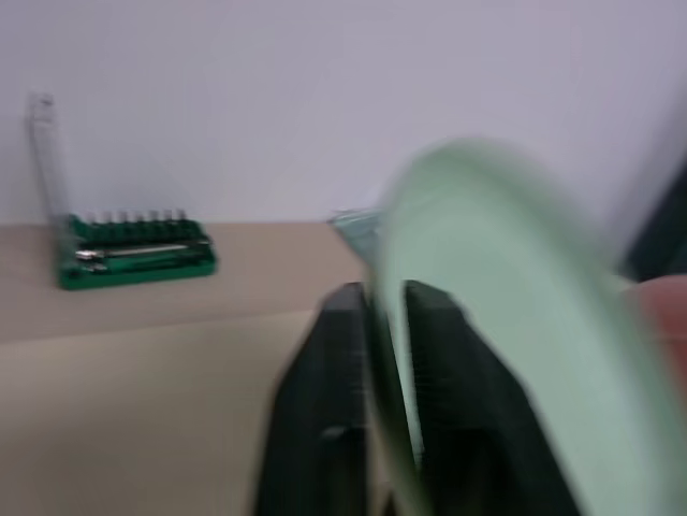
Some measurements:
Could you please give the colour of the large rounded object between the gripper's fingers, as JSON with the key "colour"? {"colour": "pale green"}
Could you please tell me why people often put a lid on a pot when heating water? A lid keeps heat and steam in, so the water boils sooner.
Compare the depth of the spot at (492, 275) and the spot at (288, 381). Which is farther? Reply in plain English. The farther one is the spot at (492, 275).
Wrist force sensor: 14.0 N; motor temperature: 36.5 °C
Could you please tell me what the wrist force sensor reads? The wrist force sensor reads 14.0 N.
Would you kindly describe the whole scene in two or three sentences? A dark two-fingered gripper holds a pale green, rounded, plate-like object close to the camera, and it looks blurry. Behind it, a green case holding a row of bits sits on a light brown surface against a plain pale wall. Part of a reddish object is visible at the right edge.
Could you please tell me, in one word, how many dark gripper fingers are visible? Two
